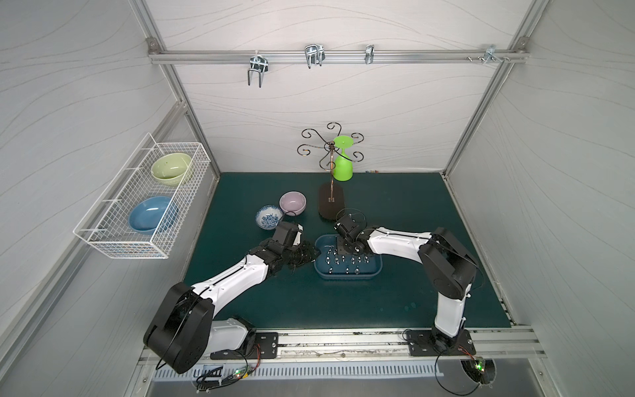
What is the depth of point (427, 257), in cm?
49.7
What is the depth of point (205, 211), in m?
1.141
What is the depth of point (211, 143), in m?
1.126
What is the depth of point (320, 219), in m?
1.082
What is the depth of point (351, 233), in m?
0.750
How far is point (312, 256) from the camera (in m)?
0.758
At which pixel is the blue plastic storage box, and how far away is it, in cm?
(330, 263), 91.2 cm
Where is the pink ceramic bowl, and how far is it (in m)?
(292, 203), 1.070 m
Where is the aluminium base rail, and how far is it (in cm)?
(468, 344), 75.1 cm
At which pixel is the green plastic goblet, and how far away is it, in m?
(343, 165), 0.947 m
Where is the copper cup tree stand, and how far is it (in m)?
(332, 195), 1.078 m
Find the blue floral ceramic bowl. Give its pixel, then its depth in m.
(269, 217), 1.051 m
